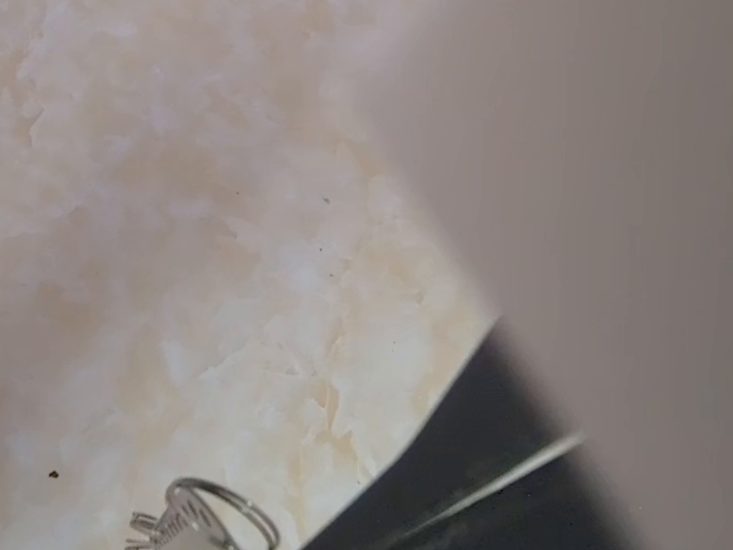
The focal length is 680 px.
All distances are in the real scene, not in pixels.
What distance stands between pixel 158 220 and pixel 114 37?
0.134 metres

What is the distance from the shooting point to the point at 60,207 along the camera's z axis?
358 mm

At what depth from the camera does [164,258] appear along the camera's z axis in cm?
36.3

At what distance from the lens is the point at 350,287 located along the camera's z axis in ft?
1.269

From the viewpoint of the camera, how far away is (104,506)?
0.298 metres

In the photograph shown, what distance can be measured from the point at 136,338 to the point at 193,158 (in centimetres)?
11.4

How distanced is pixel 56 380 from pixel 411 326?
7.49 inches

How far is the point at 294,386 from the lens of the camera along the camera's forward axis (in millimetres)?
352

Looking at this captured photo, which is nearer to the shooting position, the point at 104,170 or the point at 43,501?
the point at 43,501

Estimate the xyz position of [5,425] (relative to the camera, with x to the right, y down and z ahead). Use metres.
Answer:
(-0.173, 0.067, 0.300)

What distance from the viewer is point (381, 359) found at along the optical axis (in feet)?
1.224

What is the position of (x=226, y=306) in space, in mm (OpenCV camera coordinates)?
(-78, 16, 361)

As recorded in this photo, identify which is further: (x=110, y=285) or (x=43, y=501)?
(x=110, y=285)

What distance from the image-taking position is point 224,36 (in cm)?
44.8

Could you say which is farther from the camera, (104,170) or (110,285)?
(104,170)

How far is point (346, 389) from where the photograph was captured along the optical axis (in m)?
0.359

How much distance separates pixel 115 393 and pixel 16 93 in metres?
0.191

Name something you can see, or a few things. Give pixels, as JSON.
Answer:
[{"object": "wire rings", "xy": [221, 518]}]
